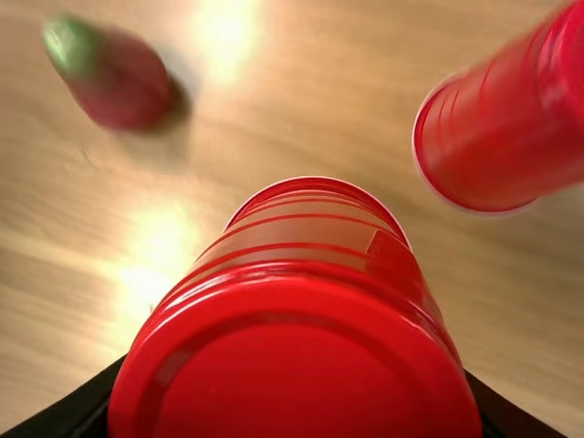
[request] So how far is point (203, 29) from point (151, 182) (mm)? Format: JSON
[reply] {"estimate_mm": 115}
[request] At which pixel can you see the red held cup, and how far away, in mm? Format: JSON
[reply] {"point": [301, 311], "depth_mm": 55}
